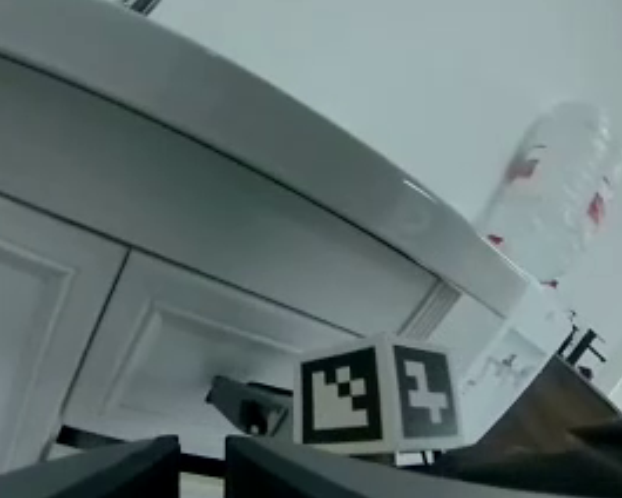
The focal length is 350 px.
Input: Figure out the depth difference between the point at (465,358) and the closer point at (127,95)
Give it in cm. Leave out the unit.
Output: 65.5
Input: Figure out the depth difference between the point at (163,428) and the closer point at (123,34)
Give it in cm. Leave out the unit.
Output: 17.3
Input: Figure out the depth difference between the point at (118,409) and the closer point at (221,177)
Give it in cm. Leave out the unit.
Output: 5.0
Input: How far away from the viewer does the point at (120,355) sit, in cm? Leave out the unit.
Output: 27.1
